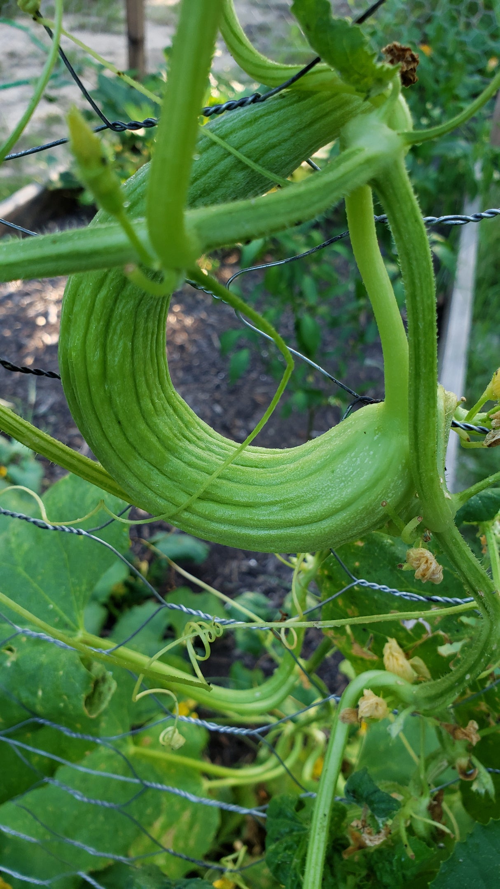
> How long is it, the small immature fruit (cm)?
Maybe 4.7 centimetres.
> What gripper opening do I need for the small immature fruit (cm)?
It measures about 1.2 centimetres.
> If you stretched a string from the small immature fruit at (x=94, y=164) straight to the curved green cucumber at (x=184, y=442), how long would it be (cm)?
Roughly 26.4 centimetres in a straight line.
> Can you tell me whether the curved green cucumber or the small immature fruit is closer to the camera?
The small immature fruit is the nearer one.
